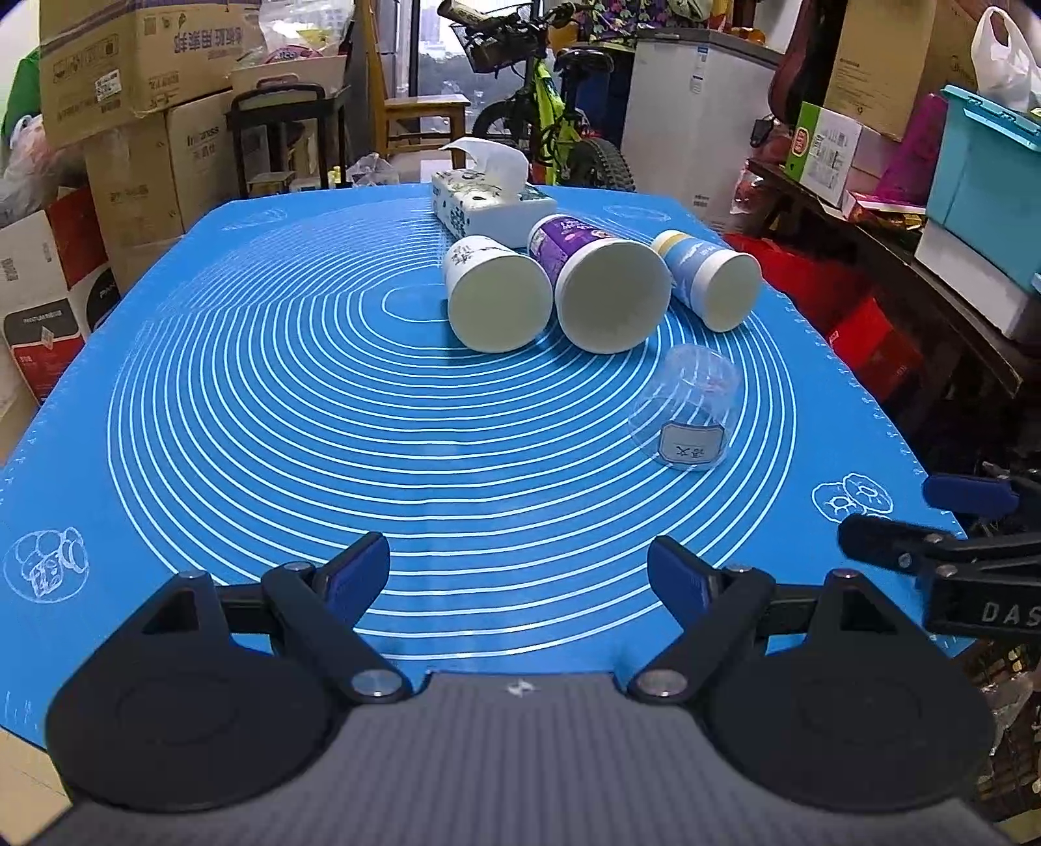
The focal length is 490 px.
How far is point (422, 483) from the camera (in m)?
0.234
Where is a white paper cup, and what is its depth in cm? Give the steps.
Location: (500, 295)
Endpoints: (447, 299), (550, 285)
Span in the image = sqrt((550 - 447)**2 + (299 - 285)**2) = 104 px
Actual span ~ 6.5 cm
Depth = focal length * actual span / span in the image = 490 * 6.5 / 104 = 30.6 cm
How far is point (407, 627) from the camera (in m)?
0.179
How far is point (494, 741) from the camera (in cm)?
4.9
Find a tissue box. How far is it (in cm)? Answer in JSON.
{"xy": [468, 204], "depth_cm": 40.0}
